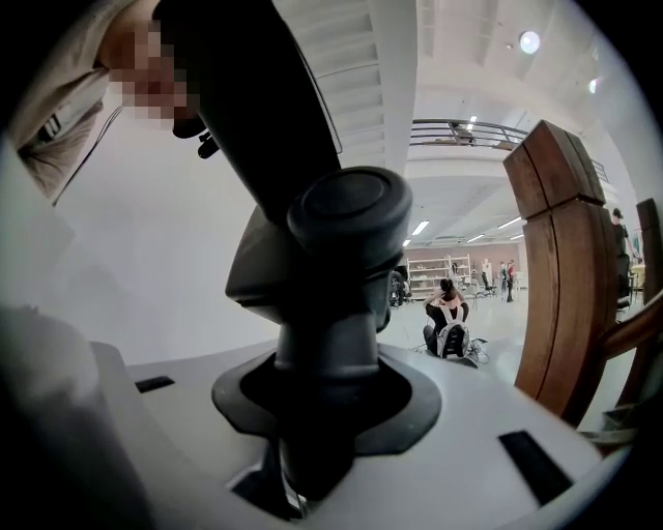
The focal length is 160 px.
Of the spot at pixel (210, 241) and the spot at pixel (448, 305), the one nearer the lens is the spot at pixel (210, 241).
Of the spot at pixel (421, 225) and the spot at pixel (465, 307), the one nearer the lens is the spot at pixel (465, 307).
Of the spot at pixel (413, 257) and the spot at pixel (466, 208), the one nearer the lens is the spot at pixel (466, 208).
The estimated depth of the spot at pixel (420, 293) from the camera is 21 feet.
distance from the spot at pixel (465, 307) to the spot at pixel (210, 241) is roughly 8 feet
